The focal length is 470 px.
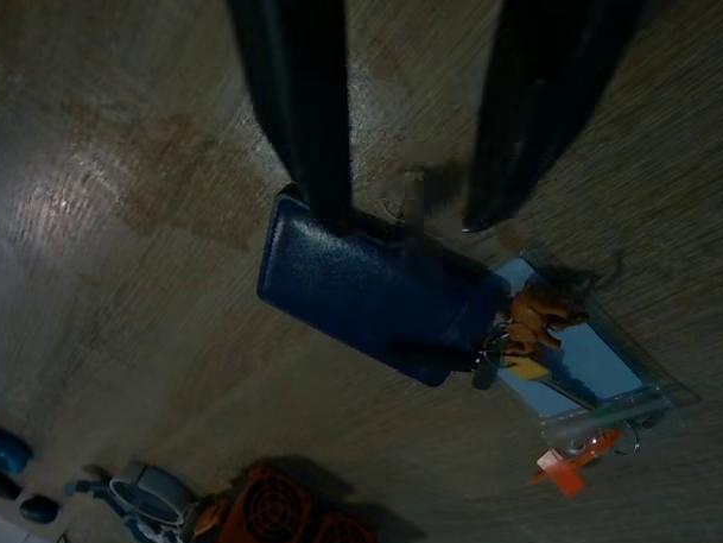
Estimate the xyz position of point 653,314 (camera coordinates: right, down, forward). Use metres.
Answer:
(0.131, 0.019, 0.206)

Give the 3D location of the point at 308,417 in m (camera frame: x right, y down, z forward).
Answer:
(-0.041, 0.114, 0.363)

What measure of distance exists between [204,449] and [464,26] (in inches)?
17.46

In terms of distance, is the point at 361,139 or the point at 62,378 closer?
the point at 361,139

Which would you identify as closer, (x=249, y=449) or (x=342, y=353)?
(x=342, y=353)

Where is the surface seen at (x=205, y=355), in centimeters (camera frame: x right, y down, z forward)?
(-11.5, 6.3, 34.8)

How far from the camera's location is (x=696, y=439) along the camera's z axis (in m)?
0.248

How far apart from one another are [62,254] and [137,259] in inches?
2.57

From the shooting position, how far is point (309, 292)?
0.255 metres

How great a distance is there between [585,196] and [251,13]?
15.6 cm

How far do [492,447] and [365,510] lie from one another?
7.47 inches

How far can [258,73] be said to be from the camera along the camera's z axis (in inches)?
2.83

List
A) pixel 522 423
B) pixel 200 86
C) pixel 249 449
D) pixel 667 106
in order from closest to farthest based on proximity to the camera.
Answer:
pixel 667 106 < pixel 200 86 < pixel 522 423 < pixel 249 449

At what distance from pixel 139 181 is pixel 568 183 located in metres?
0.212

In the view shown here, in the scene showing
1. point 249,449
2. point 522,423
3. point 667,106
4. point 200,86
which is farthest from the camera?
point 249,449

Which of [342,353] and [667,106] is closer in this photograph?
[667,106]

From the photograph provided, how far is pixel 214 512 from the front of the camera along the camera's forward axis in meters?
0.423

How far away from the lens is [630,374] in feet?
0.760

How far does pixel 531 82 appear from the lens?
0.071m

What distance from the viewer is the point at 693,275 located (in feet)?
0.618

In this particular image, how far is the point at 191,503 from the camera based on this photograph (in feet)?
1.781

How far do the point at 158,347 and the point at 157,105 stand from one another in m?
0.208

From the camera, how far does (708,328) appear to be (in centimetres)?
20.2
